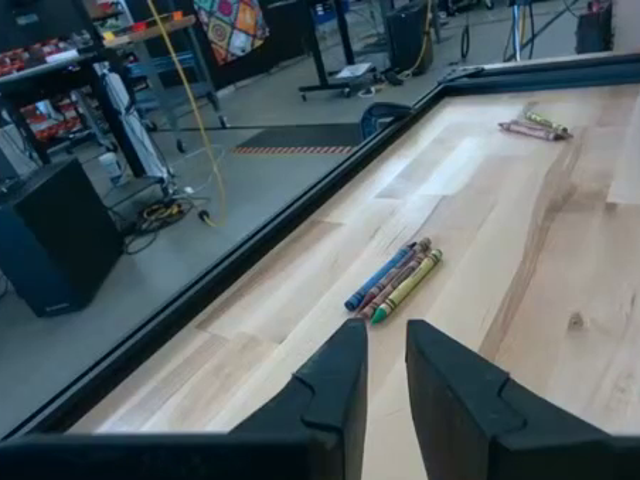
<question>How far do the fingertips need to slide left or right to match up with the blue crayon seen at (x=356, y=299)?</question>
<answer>3 mm to the left</answer>
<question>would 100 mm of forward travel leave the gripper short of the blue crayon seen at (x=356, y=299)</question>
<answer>yes</answer>
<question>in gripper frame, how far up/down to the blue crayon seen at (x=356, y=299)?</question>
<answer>89 mm down</answer>
